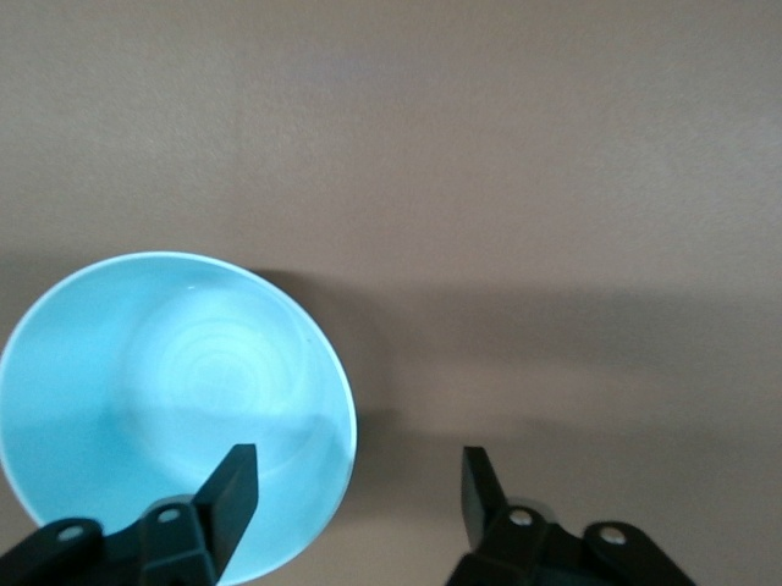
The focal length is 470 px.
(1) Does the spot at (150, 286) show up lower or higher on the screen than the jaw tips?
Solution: higher
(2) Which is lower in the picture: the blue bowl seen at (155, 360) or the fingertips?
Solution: the fingertips
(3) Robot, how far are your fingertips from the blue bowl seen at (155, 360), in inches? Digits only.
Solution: 3.8
